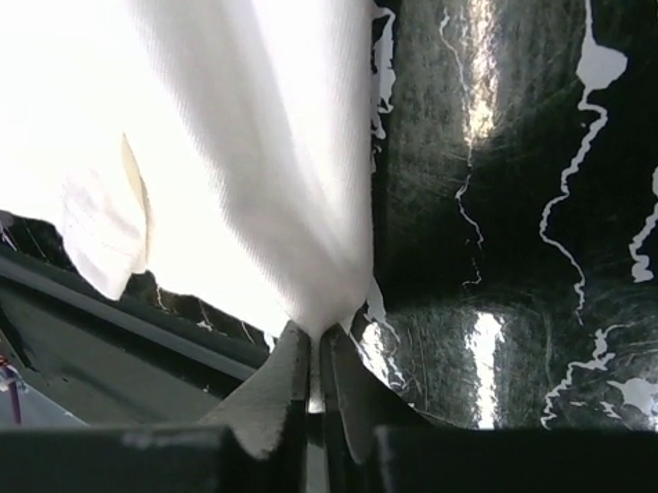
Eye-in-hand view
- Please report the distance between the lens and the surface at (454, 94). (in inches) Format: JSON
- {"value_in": 4.0}
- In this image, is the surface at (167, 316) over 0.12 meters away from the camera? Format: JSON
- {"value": true}
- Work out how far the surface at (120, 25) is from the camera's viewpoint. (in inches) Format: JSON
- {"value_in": 4.2}
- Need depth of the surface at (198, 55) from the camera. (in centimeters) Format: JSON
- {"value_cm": 11.1}
